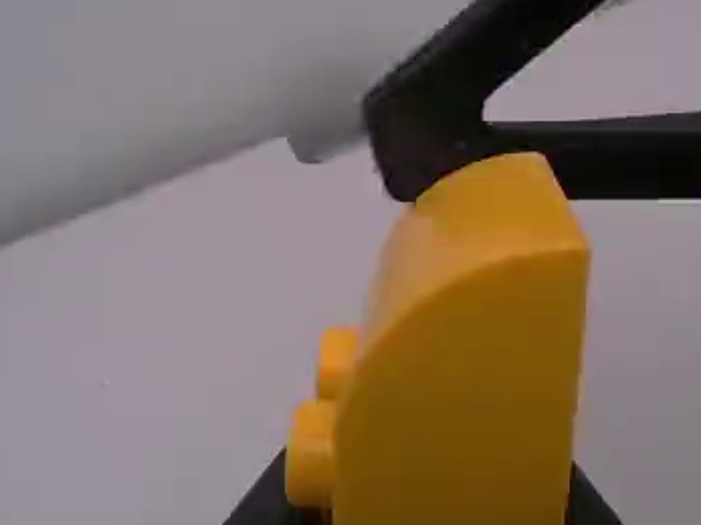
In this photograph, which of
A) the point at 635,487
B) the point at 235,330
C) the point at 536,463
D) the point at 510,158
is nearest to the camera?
the point at 536,463

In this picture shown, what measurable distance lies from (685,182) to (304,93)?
1.268 ft

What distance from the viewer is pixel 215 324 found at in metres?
0.393

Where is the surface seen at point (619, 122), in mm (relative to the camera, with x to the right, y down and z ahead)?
(41, -21, 115)

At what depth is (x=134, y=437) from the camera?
1.190 feet

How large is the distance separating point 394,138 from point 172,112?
374mm

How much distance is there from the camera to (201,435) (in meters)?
0.359

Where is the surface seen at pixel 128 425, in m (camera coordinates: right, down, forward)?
(-0.098, 0.071, 0.367)

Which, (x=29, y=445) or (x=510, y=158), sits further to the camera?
(x=29, y=445)

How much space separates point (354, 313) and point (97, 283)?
0.136 metres

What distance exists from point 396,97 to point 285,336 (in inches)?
11.58

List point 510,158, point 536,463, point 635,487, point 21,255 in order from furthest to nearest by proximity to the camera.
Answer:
point 21,255
point 635,487
point 510,158
point 536,463

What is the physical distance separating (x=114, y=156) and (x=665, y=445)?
325 mm

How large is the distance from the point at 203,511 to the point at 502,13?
0.289 m

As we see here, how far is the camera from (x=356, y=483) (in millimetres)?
71

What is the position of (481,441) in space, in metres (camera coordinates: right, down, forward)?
(0.011, 0.015, 0.068)

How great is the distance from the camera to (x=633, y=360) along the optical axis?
35.1cm

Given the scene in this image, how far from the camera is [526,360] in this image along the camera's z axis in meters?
0.066

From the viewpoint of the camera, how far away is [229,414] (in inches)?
14.30

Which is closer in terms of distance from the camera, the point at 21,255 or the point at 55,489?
the point at 55,489

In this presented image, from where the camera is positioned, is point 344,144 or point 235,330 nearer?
point 235,330

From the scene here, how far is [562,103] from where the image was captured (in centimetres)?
45.6

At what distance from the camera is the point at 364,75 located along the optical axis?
488 millimetres
